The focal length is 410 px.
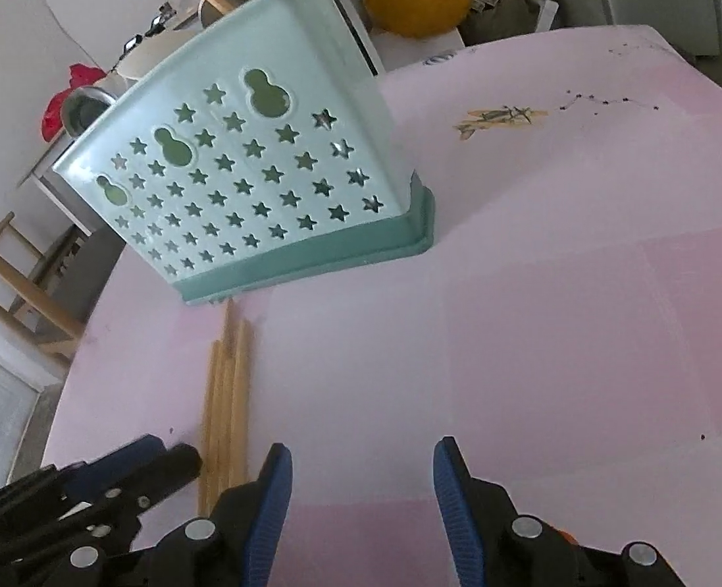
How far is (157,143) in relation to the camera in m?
0.175

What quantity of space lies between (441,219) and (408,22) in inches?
60.58

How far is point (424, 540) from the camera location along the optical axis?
4.51 inches

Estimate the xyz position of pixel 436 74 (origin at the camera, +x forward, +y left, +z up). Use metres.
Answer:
(0.378, -0.078, 0.233)

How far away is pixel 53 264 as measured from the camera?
122.8 cm

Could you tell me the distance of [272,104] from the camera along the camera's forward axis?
155 millimetres

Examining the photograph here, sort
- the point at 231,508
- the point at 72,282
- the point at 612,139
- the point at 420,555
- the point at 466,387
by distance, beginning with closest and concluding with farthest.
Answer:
1. the point at 231,508
2. the point at 420,555
3. the point at 466,387
4. the point at 612,139
5. the point at 72,282

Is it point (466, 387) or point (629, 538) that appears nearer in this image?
point (629, 538)

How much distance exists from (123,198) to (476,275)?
0.199m

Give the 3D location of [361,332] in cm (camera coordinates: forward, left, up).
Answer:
(18.8, 0.0, -1.8)

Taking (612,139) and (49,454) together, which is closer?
(612,139)

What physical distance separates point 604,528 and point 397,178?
0.547 feet

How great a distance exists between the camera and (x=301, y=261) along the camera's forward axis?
0.228m

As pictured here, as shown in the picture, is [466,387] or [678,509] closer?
[678,509]

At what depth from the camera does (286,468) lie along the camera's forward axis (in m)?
0.107

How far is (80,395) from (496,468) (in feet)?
1.082

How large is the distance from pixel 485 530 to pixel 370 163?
0.150 metres

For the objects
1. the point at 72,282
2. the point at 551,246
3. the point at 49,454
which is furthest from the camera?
the point at 72,282

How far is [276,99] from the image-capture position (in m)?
0.153

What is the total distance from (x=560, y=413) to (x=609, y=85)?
27.9 centimetres

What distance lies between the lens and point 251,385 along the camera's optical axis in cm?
19.7

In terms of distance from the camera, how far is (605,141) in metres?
0.207

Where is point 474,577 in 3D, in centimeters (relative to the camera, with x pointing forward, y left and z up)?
(6.4, -2.3, -5.6)
